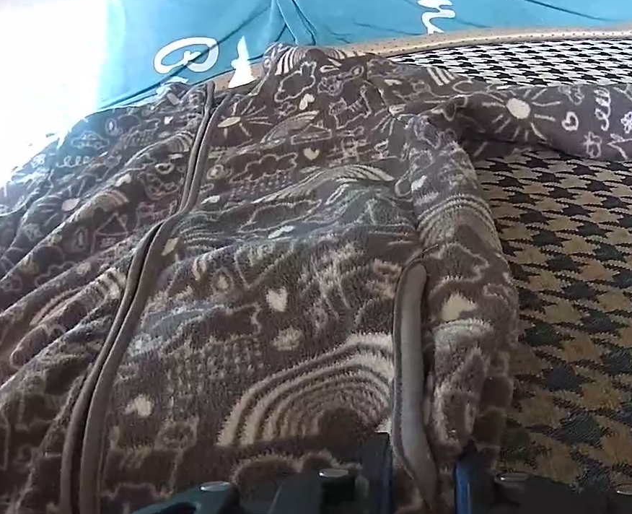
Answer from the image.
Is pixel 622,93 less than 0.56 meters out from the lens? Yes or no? Yes.
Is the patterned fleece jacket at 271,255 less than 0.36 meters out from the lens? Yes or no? Yes.
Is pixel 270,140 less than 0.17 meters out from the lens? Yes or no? No.
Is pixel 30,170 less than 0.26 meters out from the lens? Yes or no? No.
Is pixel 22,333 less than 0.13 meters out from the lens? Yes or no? No.
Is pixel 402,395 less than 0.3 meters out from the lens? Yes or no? Yes.
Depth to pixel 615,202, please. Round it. 0.26 meters.
